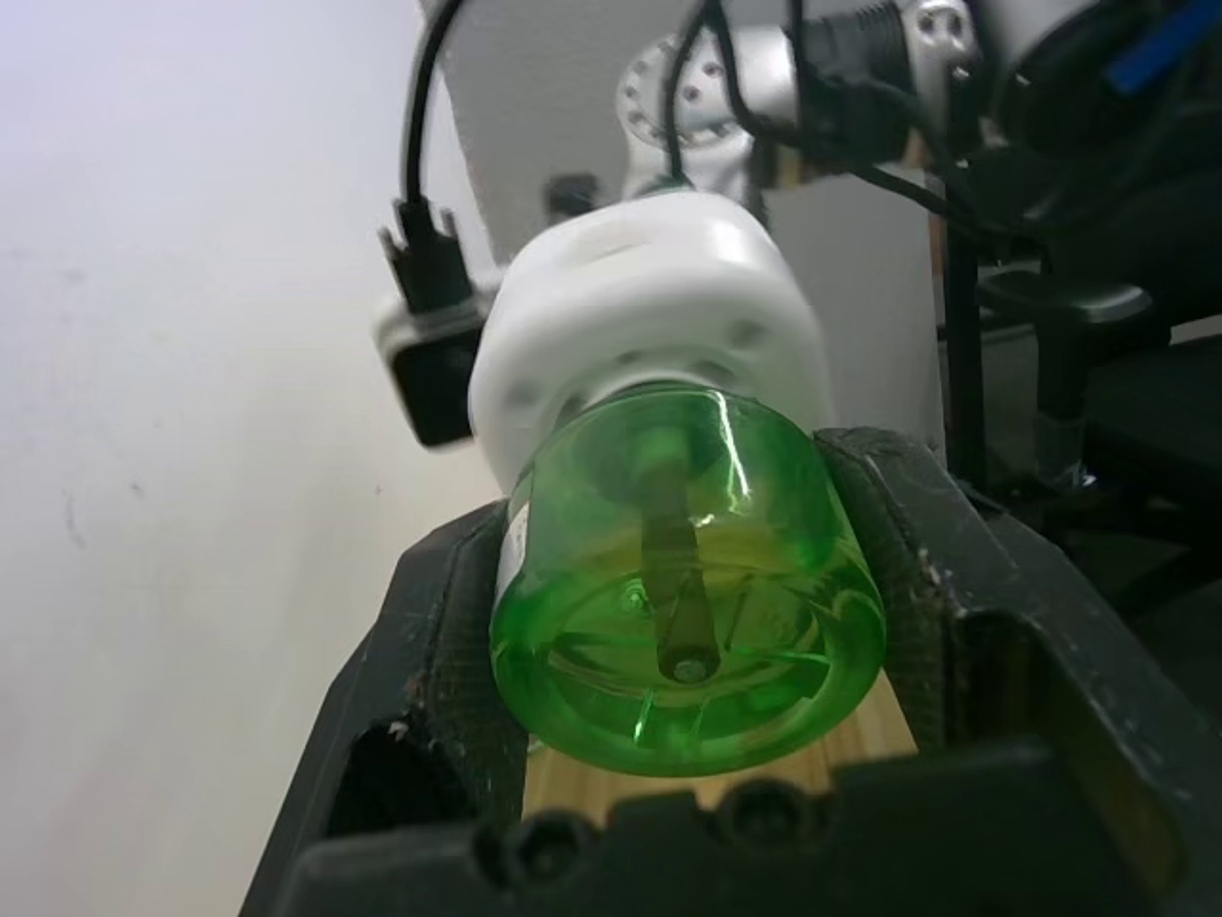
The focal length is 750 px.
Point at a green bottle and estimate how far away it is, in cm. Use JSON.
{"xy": [690, 629], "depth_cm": 8.1}
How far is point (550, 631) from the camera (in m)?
0.078
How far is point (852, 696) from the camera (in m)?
0.083
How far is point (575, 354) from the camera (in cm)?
10.7
